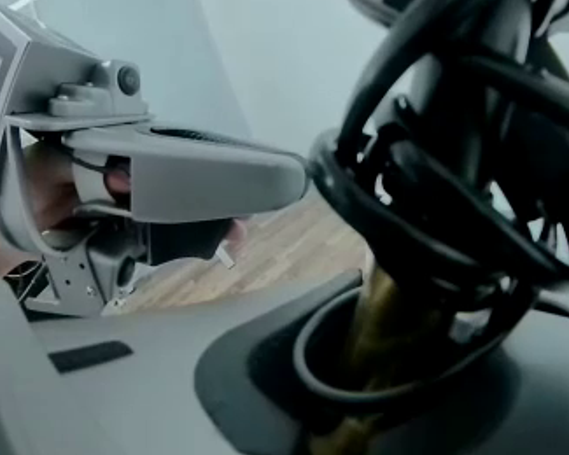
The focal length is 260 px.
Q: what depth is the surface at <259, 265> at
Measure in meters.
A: 1.75 meters
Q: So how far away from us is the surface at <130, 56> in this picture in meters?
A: 1.57 meters
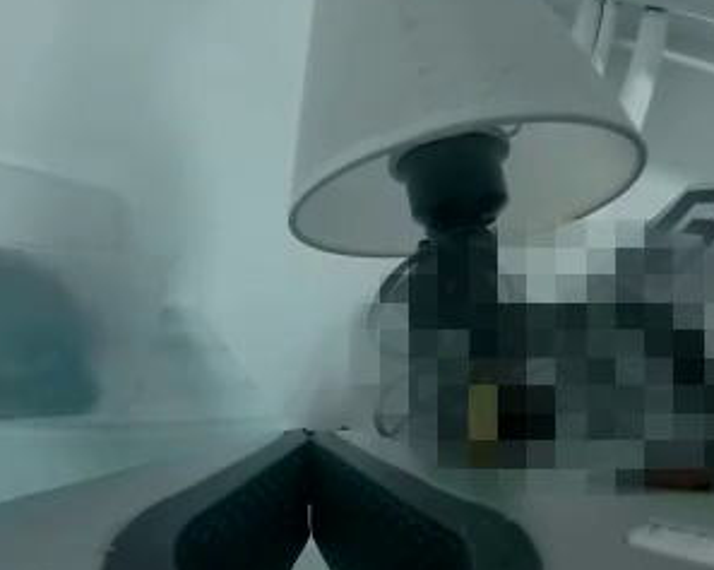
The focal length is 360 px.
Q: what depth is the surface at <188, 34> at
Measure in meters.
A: 0.45 meters
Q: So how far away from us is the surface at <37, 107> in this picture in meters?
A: 0.34 meters
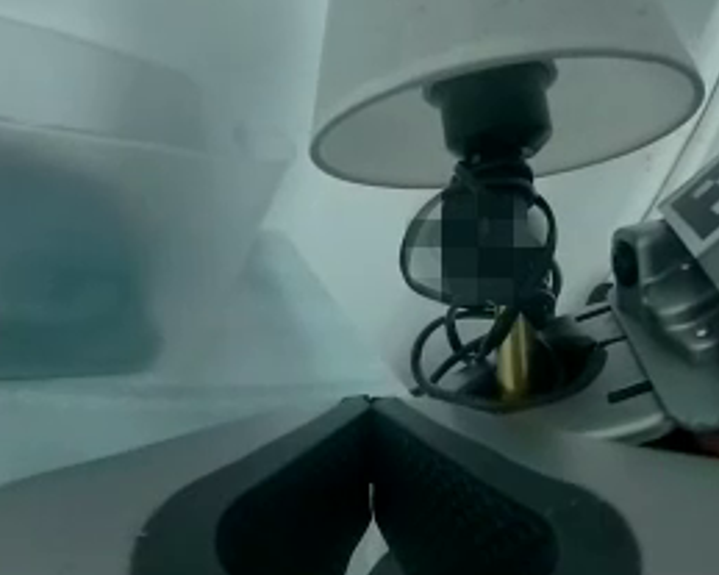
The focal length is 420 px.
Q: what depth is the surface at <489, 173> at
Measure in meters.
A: 0.16 meters
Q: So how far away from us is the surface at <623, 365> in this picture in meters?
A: 0.14 meters
